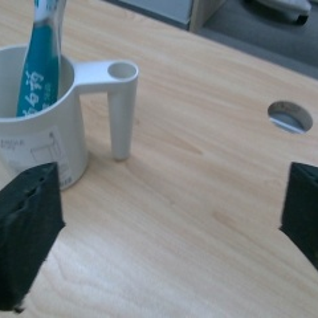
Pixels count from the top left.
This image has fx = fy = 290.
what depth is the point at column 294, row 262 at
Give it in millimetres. The point at column 294, row 262 sits about 229 mm away.
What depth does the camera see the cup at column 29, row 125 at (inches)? It's roughly 6.7 in from the lens.
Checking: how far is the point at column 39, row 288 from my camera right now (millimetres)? About 200 mm from the camera.
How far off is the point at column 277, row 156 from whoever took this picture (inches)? 11.5 in from the camera.
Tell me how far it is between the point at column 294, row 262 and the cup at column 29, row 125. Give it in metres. Just about 0.219 m.
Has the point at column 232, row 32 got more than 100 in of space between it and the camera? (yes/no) No.
